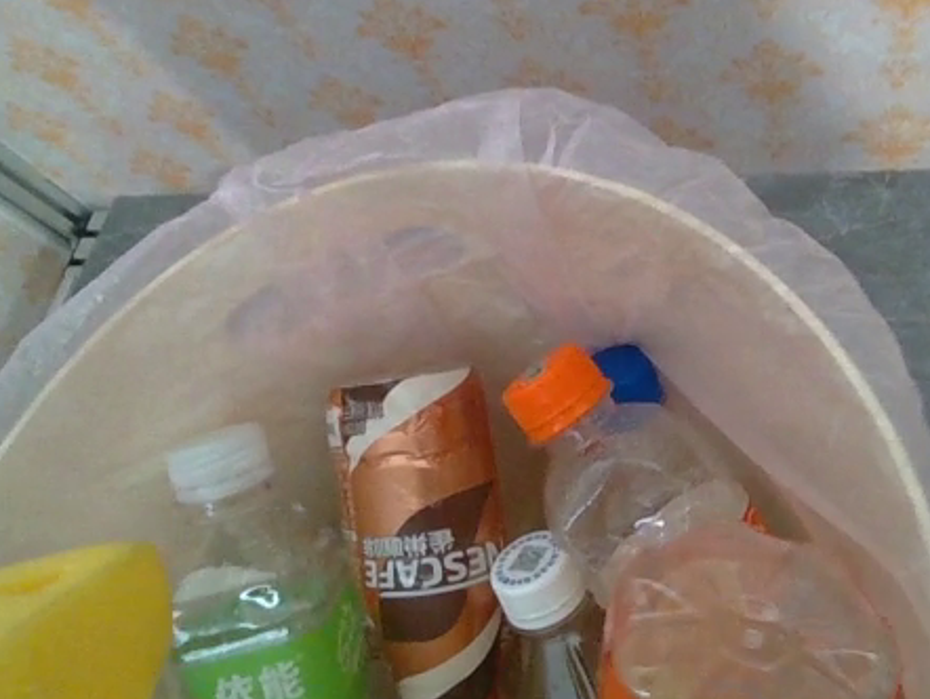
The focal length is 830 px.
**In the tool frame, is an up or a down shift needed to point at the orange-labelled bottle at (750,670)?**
Down

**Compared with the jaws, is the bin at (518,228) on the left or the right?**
Left

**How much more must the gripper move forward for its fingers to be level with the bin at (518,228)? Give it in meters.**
0.163 meters

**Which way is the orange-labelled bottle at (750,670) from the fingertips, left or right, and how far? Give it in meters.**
Right: 0.037 meters

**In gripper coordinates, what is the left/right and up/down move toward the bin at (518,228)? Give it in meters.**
Left: 0.015 meters / down: 0.025 meters

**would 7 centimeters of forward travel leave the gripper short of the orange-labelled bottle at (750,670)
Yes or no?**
No

